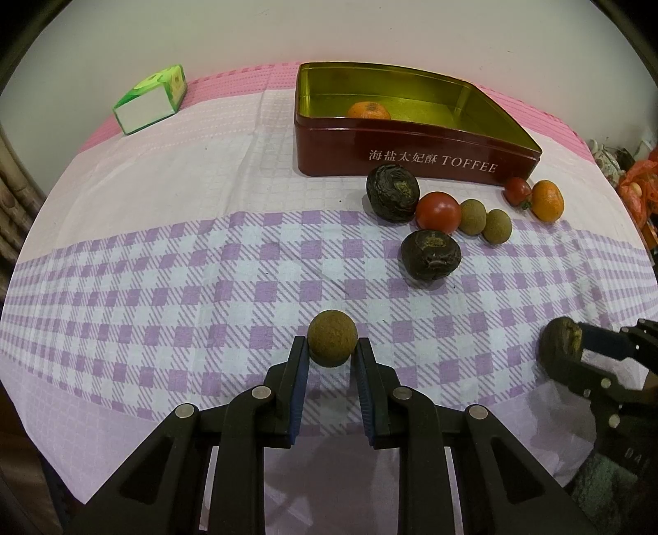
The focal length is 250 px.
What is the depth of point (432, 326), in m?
0.133
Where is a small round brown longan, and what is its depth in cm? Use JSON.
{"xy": [332, 333], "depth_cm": 11.3}
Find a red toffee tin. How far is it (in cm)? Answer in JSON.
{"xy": [411, 144], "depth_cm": 15.9}
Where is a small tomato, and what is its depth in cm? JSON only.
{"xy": [517, 190], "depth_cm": 16.8}
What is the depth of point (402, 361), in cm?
12.4
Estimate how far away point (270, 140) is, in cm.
20.9
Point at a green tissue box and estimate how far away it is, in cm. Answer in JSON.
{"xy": [150, 99], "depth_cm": 22.2}
